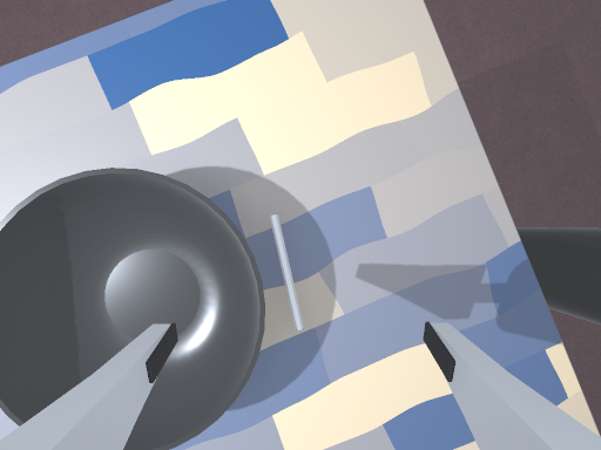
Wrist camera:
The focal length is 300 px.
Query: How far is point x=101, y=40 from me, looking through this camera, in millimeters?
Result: 211 millimeters.
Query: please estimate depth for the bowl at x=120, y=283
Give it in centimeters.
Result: 20.8 centimeters.
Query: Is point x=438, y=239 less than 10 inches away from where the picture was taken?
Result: Yes.
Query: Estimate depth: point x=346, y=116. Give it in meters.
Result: 0.218 meters.
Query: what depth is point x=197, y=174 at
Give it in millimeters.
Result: 213 millimeters.
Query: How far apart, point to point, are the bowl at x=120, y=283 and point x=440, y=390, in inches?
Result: 9.5 inches.
